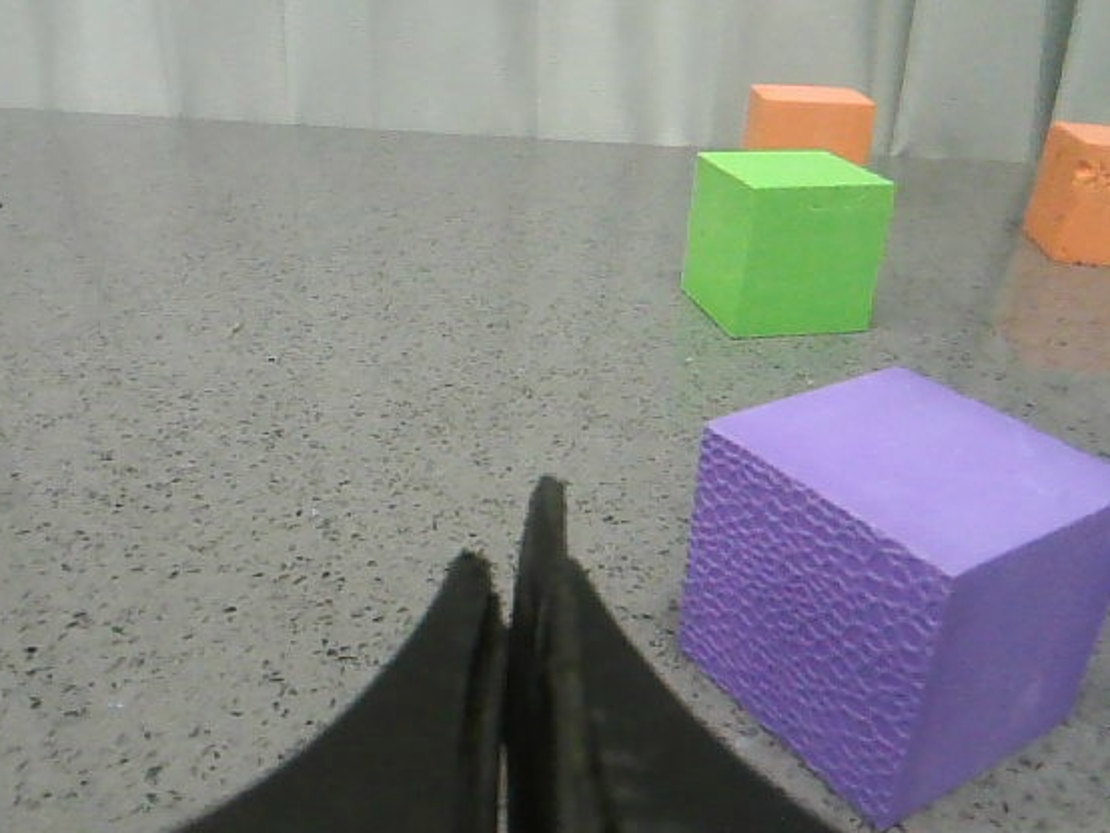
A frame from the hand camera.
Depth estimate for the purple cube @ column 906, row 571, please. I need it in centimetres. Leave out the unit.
16.6
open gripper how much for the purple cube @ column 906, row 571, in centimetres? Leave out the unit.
8.5
